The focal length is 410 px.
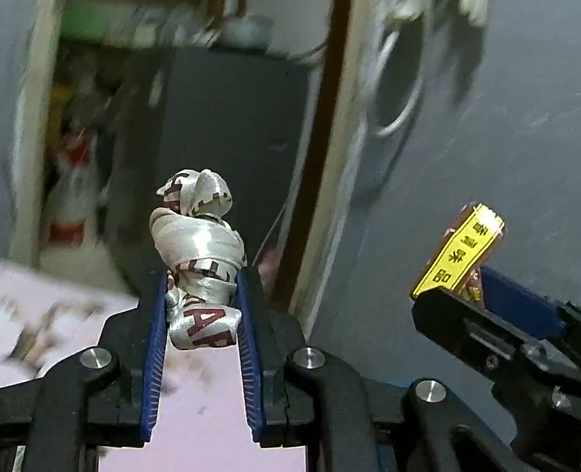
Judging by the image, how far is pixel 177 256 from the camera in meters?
0.113

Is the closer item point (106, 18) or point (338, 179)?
point (338, 179)

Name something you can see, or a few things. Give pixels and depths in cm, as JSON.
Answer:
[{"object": "crumpled white wrapper", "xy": [202, 254], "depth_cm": 11.4}]

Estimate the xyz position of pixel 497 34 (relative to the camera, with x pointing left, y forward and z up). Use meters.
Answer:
(-0.475, 0.721, 0.398)

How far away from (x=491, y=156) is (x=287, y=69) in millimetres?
733

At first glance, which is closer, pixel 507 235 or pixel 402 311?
pixel 507 235

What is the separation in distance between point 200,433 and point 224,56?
1042 millimetres

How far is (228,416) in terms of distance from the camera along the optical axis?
32.6 cm

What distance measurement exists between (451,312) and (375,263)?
3.111 ft

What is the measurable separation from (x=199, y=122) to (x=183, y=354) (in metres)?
0.876

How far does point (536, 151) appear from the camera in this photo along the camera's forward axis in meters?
0.688

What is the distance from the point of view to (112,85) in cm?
142.9

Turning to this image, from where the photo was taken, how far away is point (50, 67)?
575 mm

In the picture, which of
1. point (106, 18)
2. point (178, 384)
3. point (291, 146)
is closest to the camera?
point (178, 384)

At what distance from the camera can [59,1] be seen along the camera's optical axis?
537 mm

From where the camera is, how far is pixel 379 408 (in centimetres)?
7.8

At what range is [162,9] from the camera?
5.770 ft

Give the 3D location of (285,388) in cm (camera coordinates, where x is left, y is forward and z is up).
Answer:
(0.0, 8.1, -3.2)
